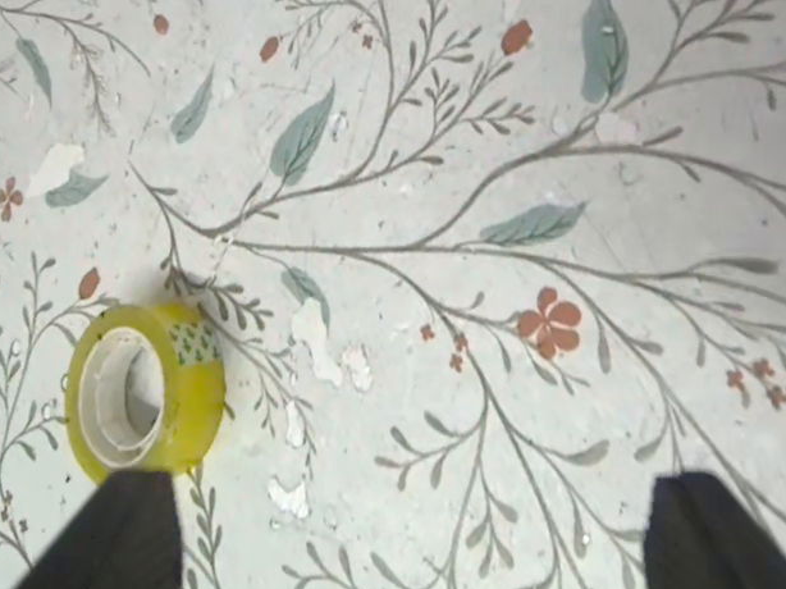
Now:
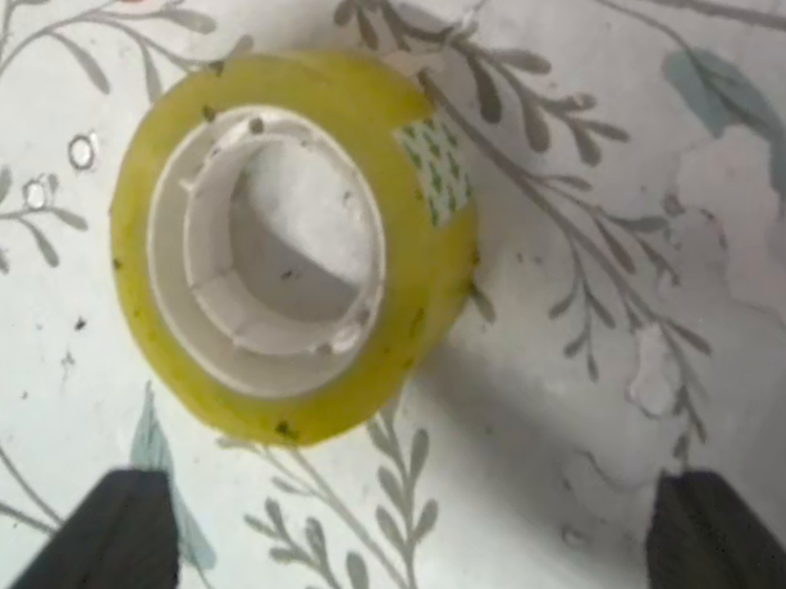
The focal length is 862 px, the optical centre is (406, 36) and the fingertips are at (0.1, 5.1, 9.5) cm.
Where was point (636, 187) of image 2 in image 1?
[278, 336]
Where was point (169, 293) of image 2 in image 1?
[88, 429]
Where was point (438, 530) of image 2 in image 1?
[222, 542]
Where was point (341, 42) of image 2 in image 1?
[167, 297]
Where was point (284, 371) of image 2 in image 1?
[133, 454]
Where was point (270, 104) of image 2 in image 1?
[121, 326]
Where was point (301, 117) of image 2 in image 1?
[132, 329]
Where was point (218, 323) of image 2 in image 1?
[111, 441]
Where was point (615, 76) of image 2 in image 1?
[265, 287]
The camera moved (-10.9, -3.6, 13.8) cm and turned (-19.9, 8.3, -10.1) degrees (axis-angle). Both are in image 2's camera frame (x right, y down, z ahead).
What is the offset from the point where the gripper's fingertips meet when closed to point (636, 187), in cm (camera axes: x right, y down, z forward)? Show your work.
In image 1: (278, 336)
Lens distortion: small
Corrected for the turn = (278, 336) rotated by (19.9, -8.3, 10.1) degrees = (132, -6)
Parallax in x = 132 - 636 = -504 px
Pixels from centre = 132 - 406 = -274 px
Depth = (focal length * move right - pixels from centre * move ahead) / parallax = (862 * (-10.9) - (-274) * 13.8) / (-504) = (-9395.8 - (-3781.2)) / (-504) = -5614.6 / (-504) = 11.1 cm
Right of the camera ≈ 3.0 cm
Down from the camera ≈ 1.8 cm
Offset = (right, down, depth) - fingertips = (3.0, 1.8, 11.1) - (0.1, 5.1, 9.5) = (2.9, -3.3, 1.6) cm
Would the fingertips close on that exact spot? no
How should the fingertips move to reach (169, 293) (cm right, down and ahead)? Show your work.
In image 1: (88, 429)
Lens distortion: small, but non-square pixels can throw off triangulation
Depth by eye ≈ 12.0 cm
Right of the camera ≈ -3.3 cm
Down from the camera ≈ 3.3 cm
Offset = (right, down, depth) - fingertips = (-3.3, 3.3, 12.0) - (0.1, 5.1, 9.5) = (-3.4, -1.8, 2.5) cm
Would the fingertips close on that exact spot? no
